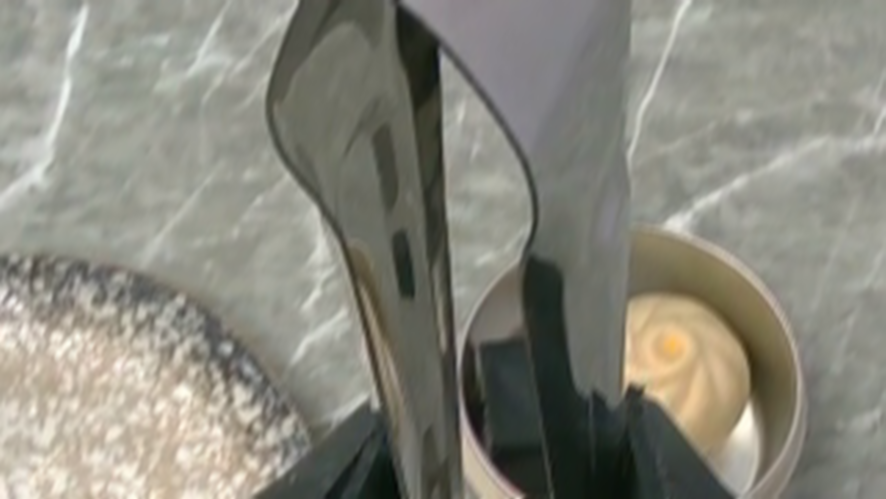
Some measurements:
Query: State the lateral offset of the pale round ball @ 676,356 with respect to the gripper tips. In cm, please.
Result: Roughly 4.5 centimeters to the right.
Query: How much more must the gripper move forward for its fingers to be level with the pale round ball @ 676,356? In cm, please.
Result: 13.0 centimeters.
